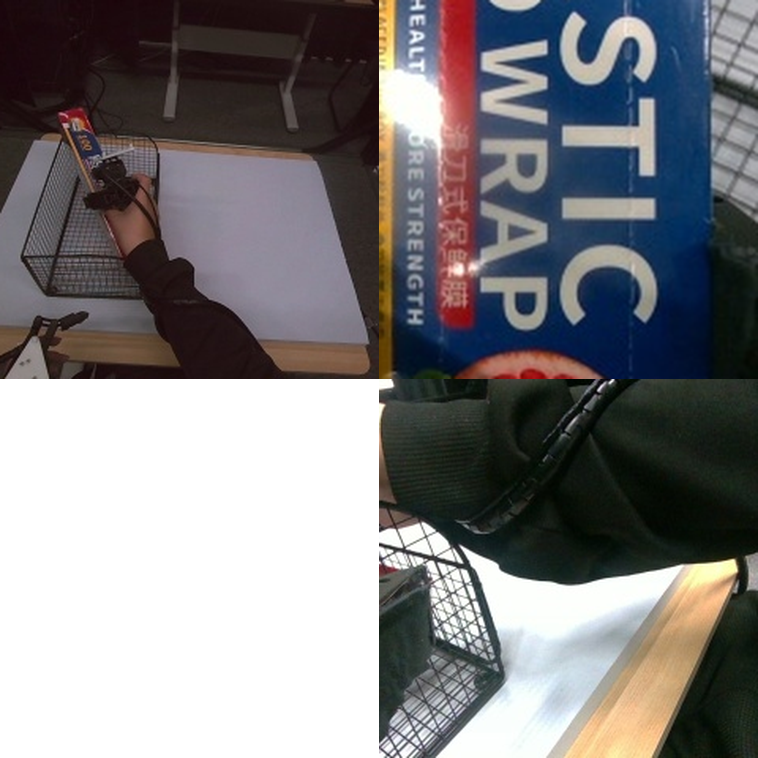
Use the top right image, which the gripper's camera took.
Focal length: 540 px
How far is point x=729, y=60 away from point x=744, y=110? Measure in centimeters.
About 2.7 centimeters.
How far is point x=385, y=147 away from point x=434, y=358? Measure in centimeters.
About 3.2 centimeters.
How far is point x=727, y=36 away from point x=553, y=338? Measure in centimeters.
About 23.7 centimeters.
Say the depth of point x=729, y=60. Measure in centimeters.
About 27.3 centimeters.
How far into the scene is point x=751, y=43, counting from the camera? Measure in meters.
About 0.279 meters.
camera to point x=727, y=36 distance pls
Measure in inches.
About 11.0 inches.
